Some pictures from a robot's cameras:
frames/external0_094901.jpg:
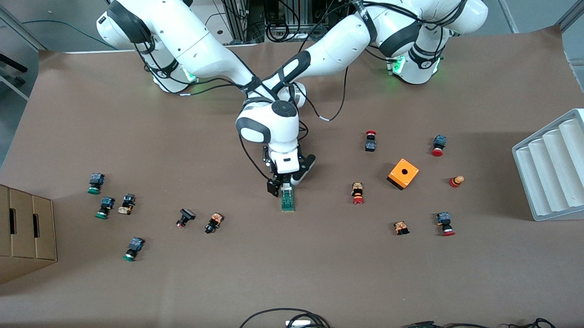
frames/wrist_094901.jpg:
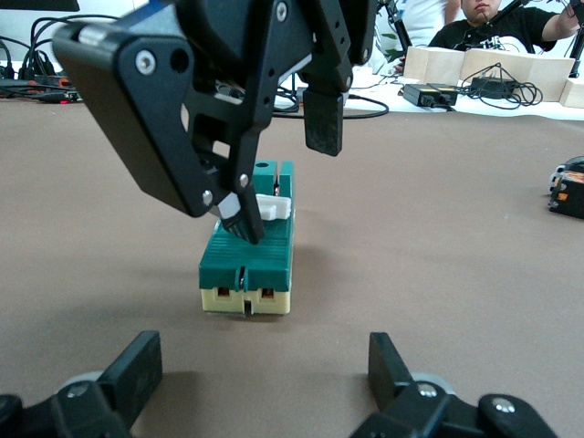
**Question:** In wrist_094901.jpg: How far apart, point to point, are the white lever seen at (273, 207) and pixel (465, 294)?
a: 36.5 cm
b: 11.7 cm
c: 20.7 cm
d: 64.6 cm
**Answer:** b

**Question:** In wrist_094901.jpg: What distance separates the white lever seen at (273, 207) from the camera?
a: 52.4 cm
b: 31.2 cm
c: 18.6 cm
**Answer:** c

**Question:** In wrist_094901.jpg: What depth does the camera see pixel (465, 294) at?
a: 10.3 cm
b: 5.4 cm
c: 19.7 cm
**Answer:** c

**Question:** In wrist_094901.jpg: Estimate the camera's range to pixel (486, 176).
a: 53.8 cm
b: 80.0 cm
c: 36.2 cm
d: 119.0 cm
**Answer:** c

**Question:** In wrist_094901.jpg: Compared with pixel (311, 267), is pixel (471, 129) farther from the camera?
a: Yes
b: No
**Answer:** a

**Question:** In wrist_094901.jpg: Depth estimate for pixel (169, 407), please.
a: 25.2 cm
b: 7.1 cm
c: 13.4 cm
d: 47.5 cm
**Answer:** c

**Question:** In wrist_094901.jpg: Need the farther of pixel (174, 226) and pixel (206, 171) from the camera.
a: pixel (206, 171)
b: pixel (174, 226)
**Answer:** b

